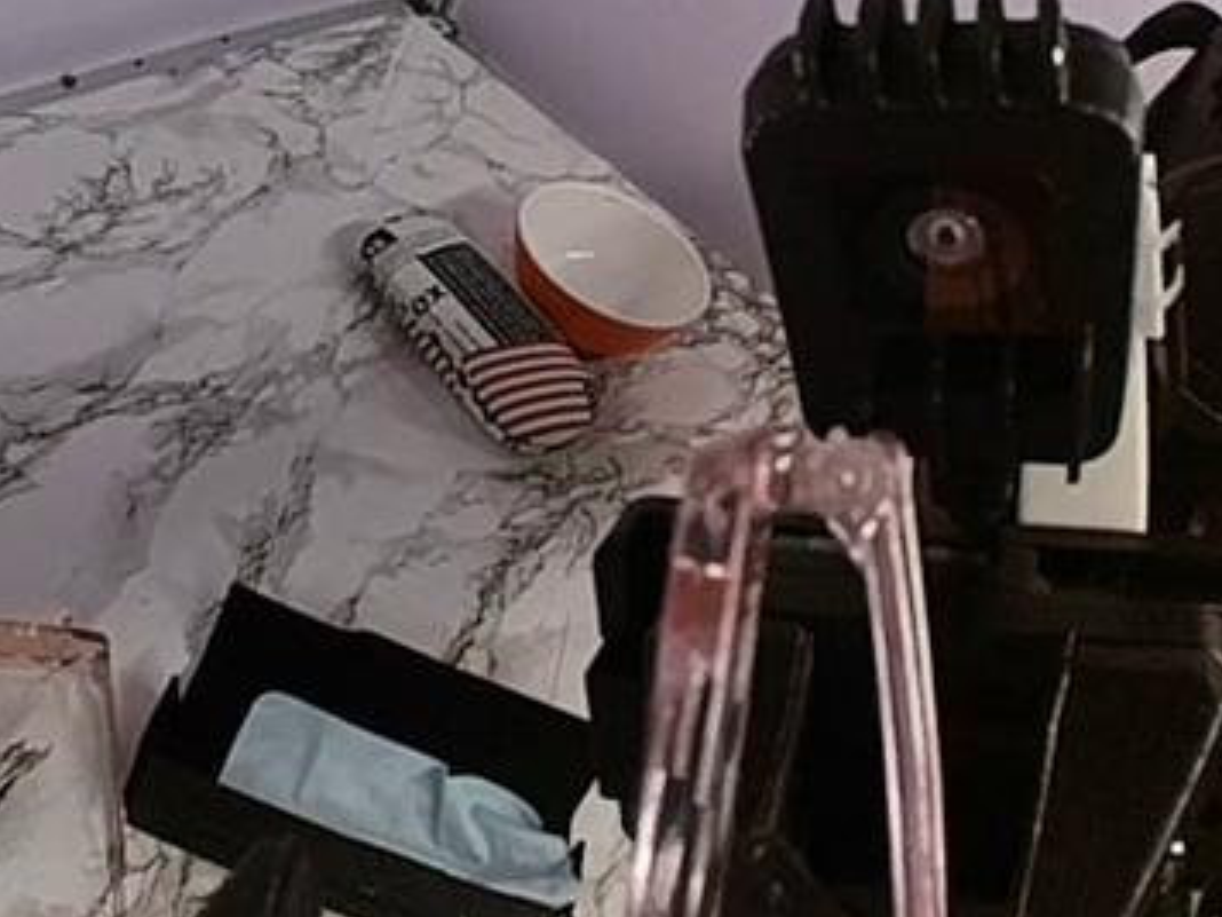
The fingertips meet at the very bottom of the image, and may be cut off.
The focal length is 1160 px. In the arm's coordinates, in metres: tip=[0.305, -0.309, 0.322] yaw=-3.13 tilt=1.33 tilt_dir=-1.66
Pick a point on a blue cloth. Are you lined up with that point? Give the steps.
Blue cloth: at (303, 760)
Spot straight below the gripper: below the image
Error right in the image ≈ 0.039 m
Error up in the image ≈ 0.161 m
Image right, in the arm's axes = (cos(yaw), sin(yaw)) = (cos(-3.13), sin(-3.13)) = (-1.000, -0.012)
Image up, in the arm's axes = (-sin(yaw), cos(yaw)) = (0.012, -1.000)
Move = error right × image right + error up × image up = 0.039 × (-1.000, -0.012) + 0.161 × (0.012, -1.000) = (-0.037, -0.161) m
New position = tip + move = (0.305, -0.309) + (-0.037, -0.161) = (0.268, -0.470) m
Length of the move = √((-0.037)² + (-0.161)²) = 0.165 m
Lined up (within 0.02 m)? 0.165 ≥ 0.02, so no
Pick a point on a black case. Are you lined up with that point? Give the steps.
Black case: at (489, 729)
Spot straight below the gripper: below the image
Error right in the image ≈ 0.103 m
Error up in the image ≈ 0.177 m
Image right, in the arm's axes = (cos(yaw), sin(yaw)) = (cos(-3.13), sin(-3.13)) = (-1.000, -0.012)
Image up, in the arm's axes = (-sin(yaw), cos(yaw)) = (0.012, -1.000)
Move = error right × image right + error up × image up = 0.103 × (-1.000, -0.012) + 0.177 × (0.012, -1.000) = (-0.101, -0.178) m
New position = tip + move = (0.305, -0.309) + (-0.101, -0.178) = (0.204, -0.487) m
Length of the move = √((-0.101)² + (-0.178)²) = 0.205 m
Lined up (within 0.02 m)? 0.205 ≥ 0.02, so no
